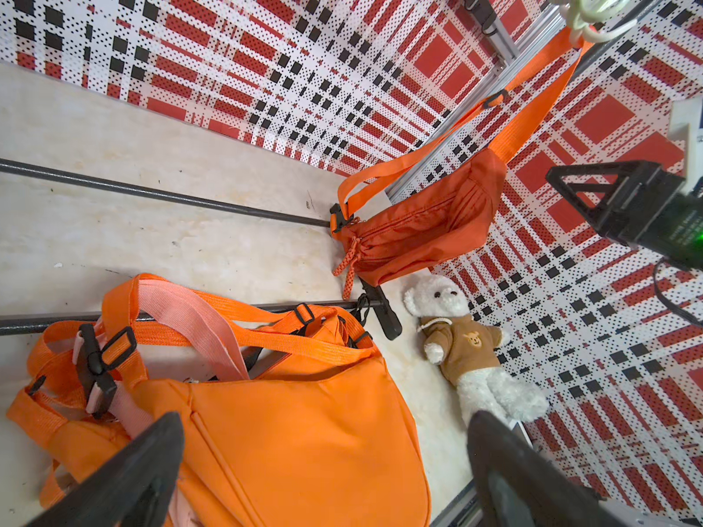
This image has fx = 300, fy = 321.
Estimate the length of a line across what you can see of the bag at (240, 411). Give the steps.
True span ≈ 37.2 cm
Edge pixels: (32, 381), (417, 437)
Span in the image = sqrt((417 - 32)^2 + (437 - 381)^2) = 389 px
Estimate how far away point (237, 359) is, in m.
0.318
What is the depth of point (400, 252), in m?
0.532
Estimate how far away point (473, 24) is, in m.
0.643
